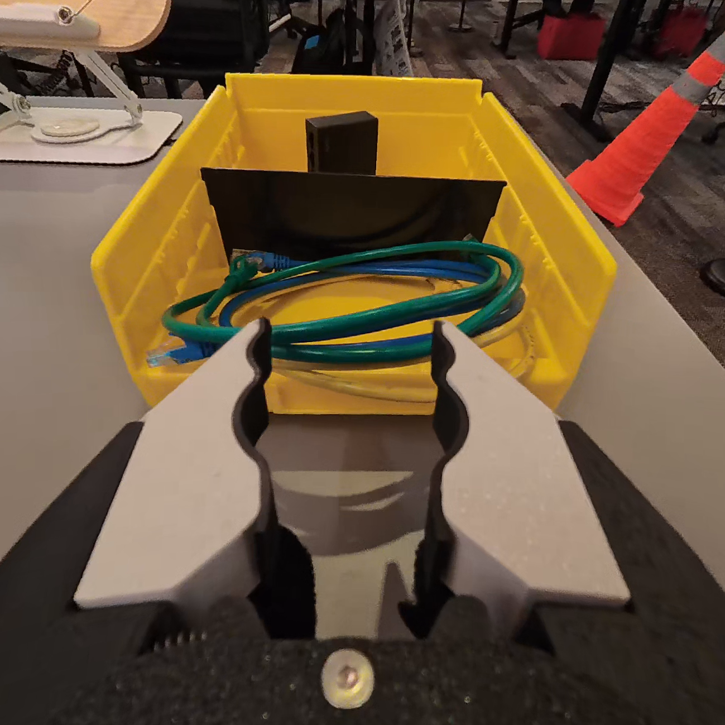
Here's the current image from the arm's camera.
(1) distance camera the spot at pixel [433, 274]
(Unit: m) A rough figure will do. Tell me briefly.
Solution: The spot at pixel [433, 274] lies at roughly 0.30m from the camera.
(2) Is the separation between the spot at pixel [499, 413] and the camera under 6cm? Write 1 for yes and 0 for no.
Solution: 0
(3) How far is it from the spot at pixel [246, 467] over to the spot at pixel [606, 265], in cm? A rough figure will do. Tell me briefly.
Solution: The straight-line distance between the spot at pixel [246, 467] and the spot at pixel [606, 265] is 17cm.
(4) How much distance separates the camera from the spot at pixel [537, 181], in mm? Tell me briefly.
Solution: From the viewpoint of this photo, the spot at pixel [537, 181] is 256mm away.
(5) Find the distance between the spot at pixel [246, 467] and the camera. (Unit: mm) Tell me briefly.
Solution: The estimated depth of the spot at pixel [246, 467] from the camera is 81mm.
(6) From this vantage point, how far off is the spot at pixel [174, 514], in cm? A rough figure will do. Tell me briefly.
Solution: The spot at pixel [174, 514] lies at roughly 7cm from the camera.
